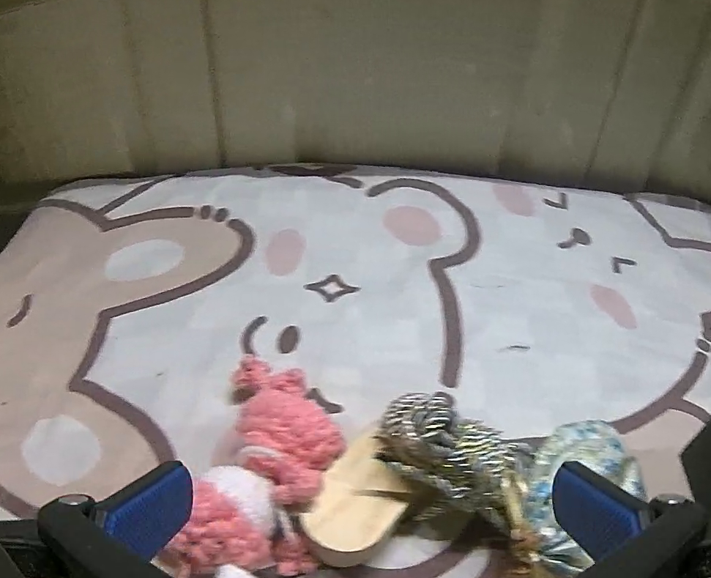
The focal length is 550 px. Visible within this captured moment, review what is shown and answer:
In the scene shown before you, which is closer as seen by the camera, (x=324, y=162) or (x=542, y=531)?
(x=542, y=531)

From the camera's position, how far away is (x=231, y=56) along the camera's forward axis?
1.379 ft

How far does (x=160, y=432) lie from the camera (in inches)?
12.19

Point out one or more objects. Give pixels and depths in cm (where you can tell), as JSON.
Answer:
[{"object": "cartoon-bear mat", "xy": [520, 274], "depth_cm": 41.4}, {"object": "blue-patterned drawstring pouch", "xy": [586, 450]}]

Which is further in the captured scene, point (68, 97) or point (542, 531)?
point (68, 97)

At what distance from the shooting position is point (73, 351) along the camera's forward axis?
35.3 centimetres

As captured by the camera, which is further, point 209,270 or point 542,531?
point 209,270

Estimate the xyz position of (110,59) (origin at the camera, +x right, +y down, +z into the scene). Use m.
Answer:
(-0.212, -0.202, 0.411)

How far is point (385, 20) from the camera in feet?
1.309

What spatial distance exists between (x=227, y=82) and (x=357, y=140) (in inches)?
5.05

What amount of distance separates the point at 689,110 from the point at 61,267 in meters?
0.582

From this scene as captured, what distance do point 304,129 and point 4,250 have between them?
0.999ft

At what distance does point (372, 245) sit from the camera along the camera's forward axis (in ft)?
1.398

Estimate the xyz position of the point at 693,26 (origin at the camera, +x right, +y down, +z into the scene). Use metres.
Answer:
(0.288, -0.238, 0.371)

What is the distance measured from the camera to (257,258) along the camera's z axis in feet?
1.367

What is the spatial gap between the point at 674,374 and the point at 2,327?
1.698ft

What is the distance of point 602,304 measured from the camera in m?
0.397

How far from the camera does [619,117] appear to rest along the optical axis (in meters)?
0.452
